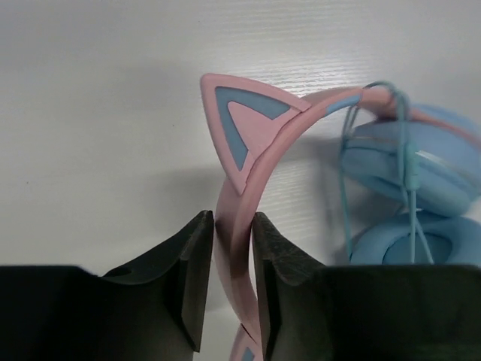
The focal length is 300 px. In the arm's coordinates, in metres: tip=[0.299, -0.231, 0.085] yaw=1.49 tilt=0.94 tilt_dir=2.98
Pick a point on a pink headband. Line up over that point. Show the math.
Pink headband: pixel (259, 161)
Spot straight below the gripper: (231, 216)
Offset right in the image ≈ 0.011 m
Offset up in the image ≈ 0.025 m
Image right, in the arm's axes = (cos(yaw), sin(yaw)) = (cos(1.49), sin(1.49)) = (0.081, 0.997)
Image up, in the arm's axes = (-sin(yaw), cos(yaw)) = (-0.997, 0.081)
Move = offset right · image right + offset up · image up = 0.011 · (0.081, 0.997) + 0.025 · (-0.997, 0.081) = (-0.024, 0.013) m
New position = tip + move = (0.299, -0.231) + (-0.024, 0.013) = (0.275, -0.218) m
Distance to move = √((-0.024)² + 0.013²) = 0.027 m
Lined up to begin with (within 0.02 m)? 0.027 ≥ 0.02, so no
